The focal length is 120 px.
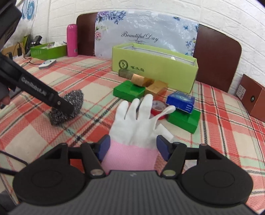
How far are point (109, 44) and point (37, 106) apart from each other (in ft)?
1.486

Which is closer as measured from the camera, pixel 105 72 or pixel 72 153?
pixel 72 153

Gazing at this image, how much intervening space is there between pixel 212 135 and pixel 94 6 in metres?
0.752

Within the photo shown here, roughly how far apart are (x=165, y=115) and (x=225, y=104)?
0.255m

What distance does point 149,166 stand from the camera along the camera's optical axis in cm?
12.5

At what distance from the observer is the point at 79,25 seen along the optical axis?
0.543m

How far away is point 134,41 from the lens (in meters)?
0.491

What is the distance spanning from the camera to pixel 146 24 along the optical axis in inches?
16.97

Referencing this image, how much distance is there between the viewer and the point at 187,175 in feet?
0.167

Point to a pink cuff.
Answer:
[132,157]

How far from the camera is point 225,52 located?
1.160ft

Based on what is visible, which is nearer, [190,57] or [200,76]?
[190,57]

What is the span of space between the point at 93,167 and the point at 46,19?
3.694 feet

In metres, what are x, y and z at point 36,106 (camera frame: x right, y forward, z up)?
(-0.219, 0.217, 0.002)

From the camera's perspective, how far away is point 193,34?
379 millimetres

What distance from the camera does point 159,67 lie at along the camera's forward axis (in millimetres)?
338

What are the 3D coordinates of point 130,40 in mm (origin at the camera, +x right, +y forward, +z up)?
(-12, 493, 301)

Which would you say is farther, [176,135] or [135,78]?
[135,78]
